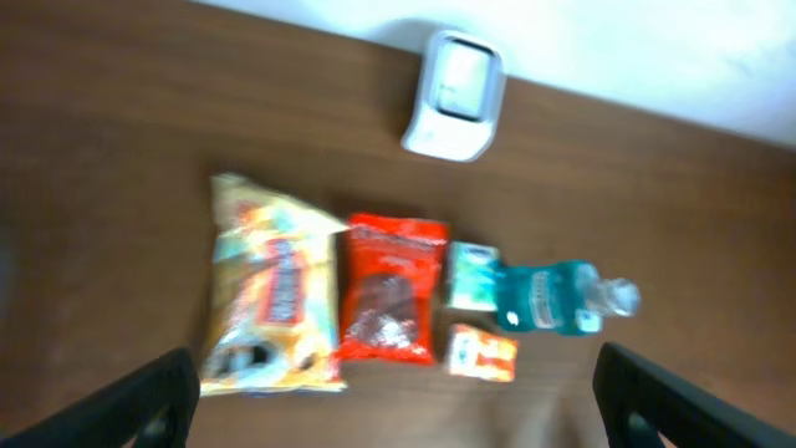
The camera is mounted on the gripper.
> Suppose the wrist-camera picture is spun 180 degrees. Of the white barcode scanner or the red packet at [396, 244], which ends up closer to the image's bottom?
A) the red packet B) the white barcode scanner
B)
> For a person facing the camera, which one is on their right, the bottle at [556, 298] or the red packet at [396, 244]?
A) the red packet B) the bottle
A)
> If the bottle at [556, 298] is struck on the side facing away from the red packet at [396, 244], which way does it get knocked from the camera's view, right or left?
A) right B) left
B)
